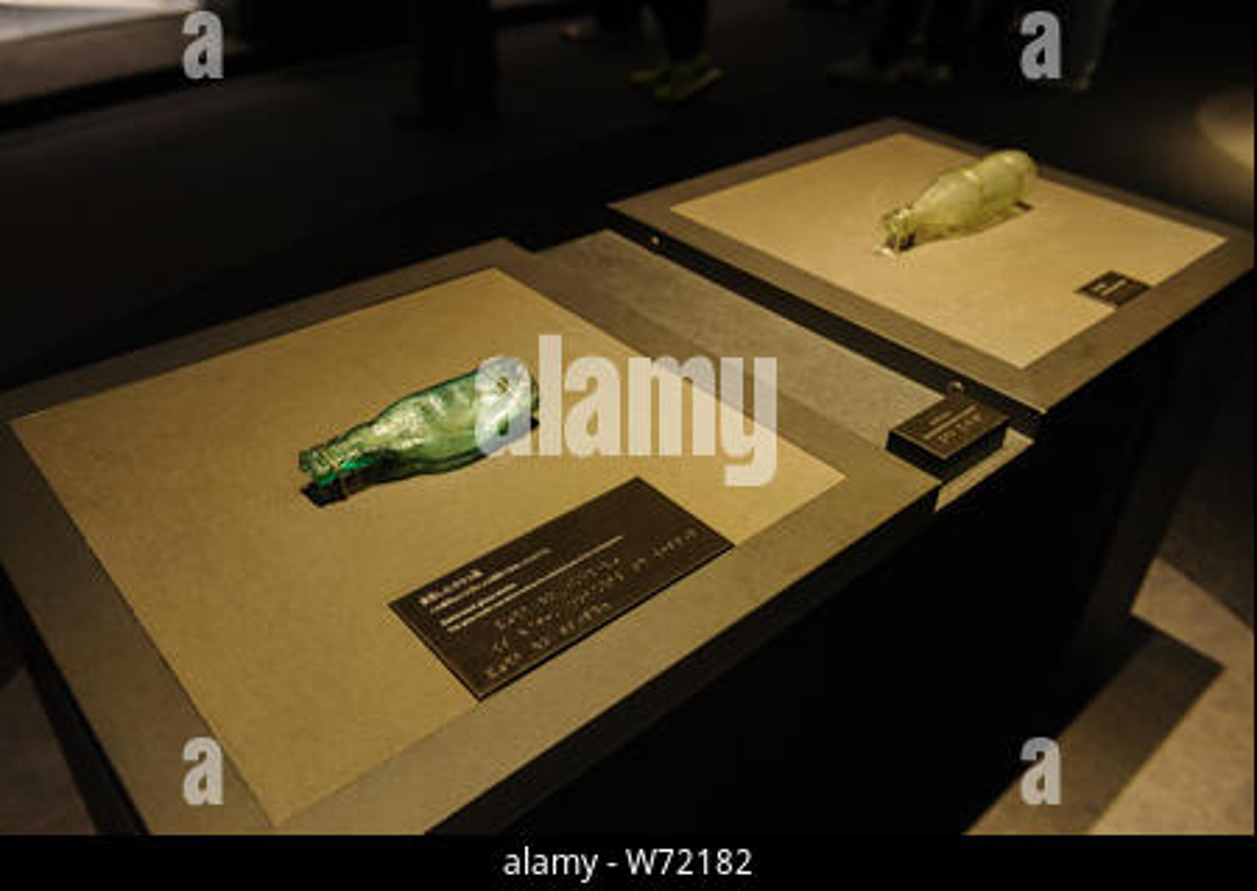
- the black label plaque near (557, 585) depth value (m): 0.945
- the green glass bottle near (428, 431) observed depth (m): 1.029
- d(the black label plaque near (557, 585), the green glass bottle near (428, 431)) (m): 0.164
